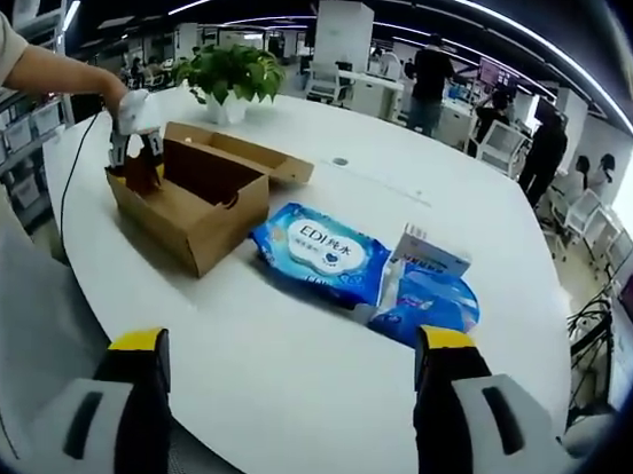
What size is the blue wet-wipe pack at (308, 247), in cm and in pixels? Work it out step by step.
True size ≈ 17.4 cm
Opposite edges: (262, 224), (381, 283)
Size in the image = √((381 − 262)² + (283 − 224)²) = 133 px
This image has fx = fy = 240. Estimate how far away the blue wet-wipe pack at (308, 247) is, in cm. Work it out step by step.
Distance = focal length × true size / size in the image = 240 × 17.4 / 133 = 31.4 cm
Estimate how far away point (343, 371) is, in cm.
22.5
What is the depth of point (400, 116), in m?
2.574
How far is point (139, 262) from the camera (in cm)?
31.2
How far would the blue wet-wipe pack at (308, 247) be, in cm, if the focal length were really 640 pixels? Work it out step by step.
Distance = focal length × true size / size in the image = 640 × 17.4 / 133 = 83.7 cm
